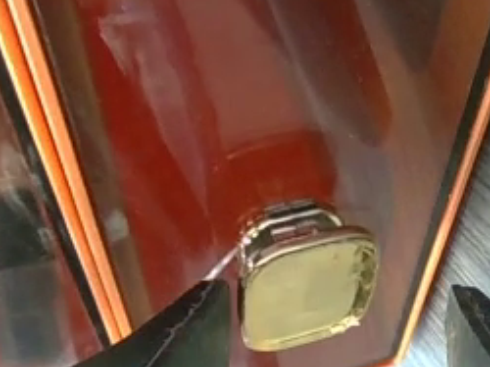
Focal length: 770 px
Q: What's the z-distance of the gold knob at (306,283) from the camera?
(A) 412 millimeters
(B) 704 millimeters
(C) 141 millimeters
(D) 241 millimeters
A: (C)
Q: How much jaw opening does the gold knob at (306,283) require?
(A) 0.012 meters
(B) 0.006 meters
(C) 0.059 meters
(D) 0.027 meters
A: (D)
